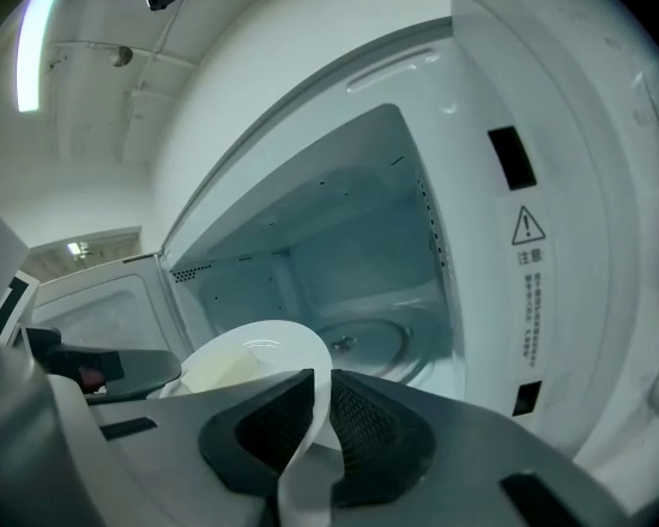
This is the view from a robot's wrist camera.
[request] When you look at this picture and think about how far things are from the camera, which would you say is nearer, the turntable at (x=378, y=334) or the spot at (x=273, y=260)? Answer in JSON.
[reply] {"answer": "turntable at (x=378, y=334)"}
